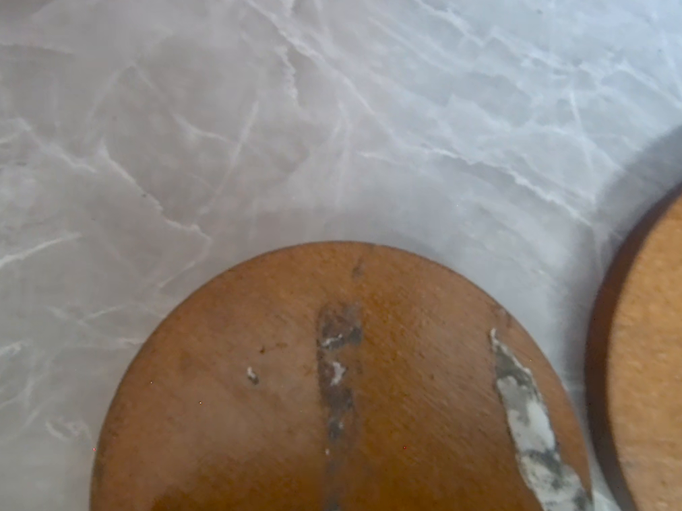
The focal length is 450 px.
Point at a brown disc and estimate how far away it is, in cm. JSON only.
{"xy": [318, 465], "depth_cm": 9.1}
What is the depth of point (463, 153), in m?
0.11
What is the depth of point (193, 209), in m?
0.12
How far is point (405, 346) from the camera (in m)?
0.09
